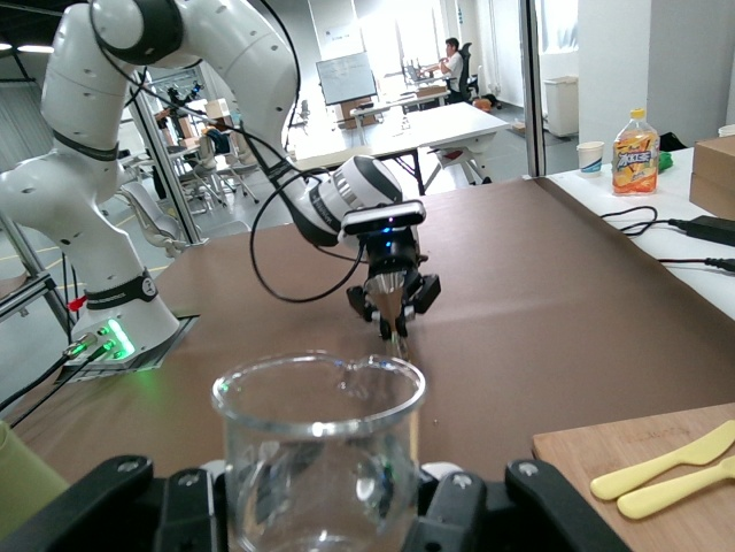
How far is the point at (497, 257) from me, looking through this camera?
around 939 mm
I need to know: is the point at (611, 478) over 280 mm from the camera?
yes
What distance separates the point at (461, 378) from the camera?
around 623 mm
